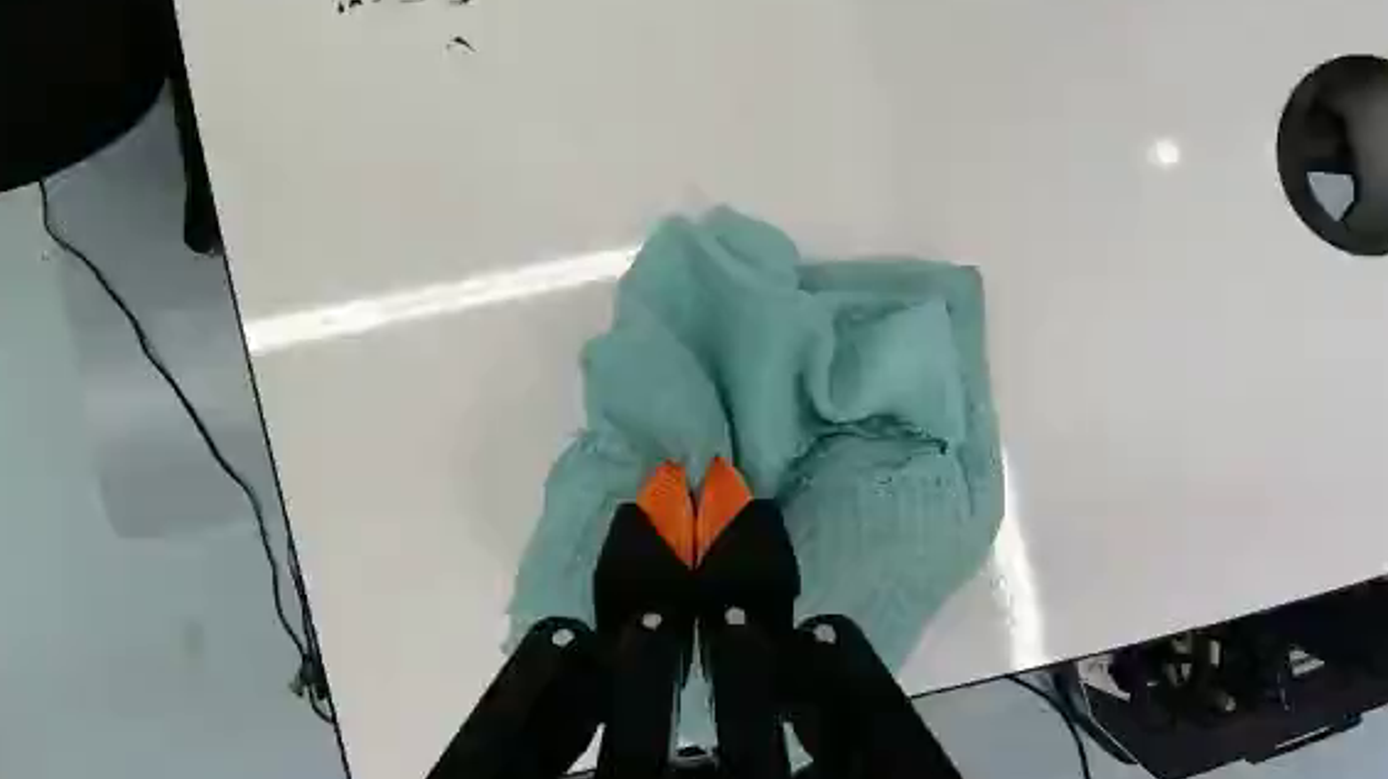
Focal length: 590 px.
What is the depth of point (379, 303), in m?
0.249
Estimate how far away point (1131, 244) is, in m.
0.253
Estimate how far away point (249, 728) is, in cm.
103.8
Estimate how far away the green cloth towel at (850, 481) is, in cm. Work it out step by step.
Physical size ~ 14.9 cm
Opposite edges: (588, 417), (1001, 518)
Size in the image = sqrt((1001 - 588)**2 + (518 - 417)**2) = 425 px
Depth = focal length * physical size / size in the image = 590 * 14.9 / 425 = 20.7 cm
